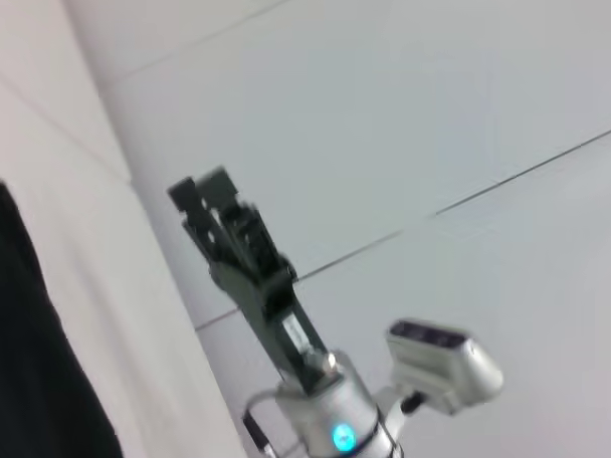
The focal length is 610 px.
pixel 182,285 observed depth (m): 0.805
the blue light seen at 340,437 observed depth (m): 0.435
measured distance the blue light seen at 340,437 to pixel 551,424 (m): 0.420
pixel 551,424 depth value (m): 0.745
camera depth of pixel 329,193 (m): 0.806
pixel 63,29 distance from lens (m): 0.819
